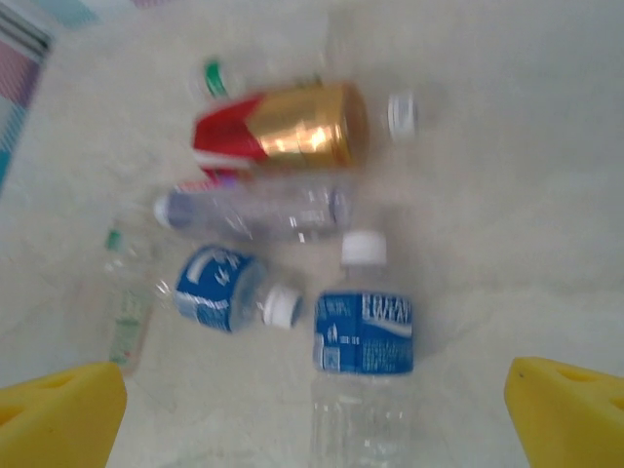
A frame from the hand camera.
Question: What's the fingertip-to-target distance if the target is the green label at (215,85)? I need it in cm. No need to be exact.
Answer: 33 centimetres away.

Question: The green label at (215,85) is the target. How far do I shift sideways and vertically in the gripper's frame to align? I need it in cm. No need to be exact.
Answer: Shift 9 centimetres left and 4 centimetres up.

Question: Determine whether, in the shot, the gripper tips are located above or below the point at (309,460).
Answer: The gripper tips appear above the point at (309,460) in the shot.

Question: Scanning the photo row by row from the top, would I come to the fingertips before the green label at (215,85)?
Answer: No.

